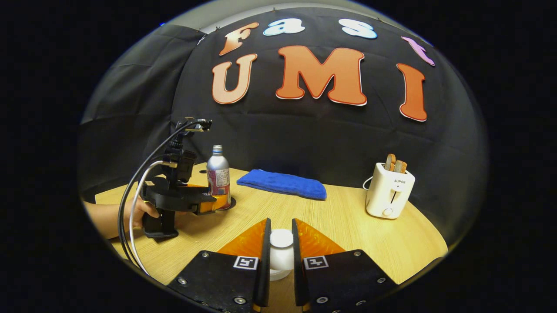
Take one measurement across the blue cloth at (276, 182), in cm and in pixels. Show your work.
Physical span ≈ 35.4 cm
Endpoints: (242, 176), (326, 191)
Span in pixels = √((326 − 242)² + (191 − 176)²) = 85 px
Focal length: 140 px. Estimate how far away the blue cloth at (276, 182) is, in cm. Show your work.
Distance from the camera = focal length × physical span / span in pixels = 140 × 35.4 / 85 = 58.3 cm
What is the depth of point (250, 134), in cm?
63.5
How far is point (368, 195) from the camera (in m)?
0.42
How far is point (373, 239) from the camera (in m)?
0.23
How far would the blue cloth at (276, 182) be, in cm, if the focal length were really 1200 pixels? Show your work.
Distance from the camera = focal length × physical span / span in pixels = 1200 × 35.4 / 85 = 499.8 cm
